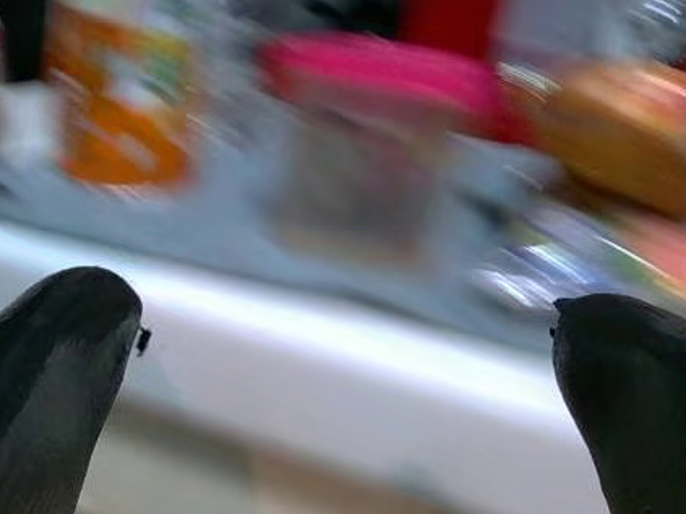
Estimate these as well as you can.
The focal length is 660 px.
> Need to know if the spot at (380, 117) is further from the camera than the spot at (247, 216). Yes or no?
No.
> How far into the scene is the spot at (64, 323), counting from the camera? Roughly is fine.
8 cm.
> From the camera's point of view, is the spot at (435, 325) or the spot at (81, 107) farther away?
The spot at (81, 107).
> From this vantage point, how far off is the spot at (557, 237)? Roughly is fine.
21 cm.
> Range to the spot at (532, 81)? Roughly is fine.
22 cm.
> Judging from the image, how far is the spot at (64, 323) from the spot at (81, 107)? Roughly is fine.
18 cm.
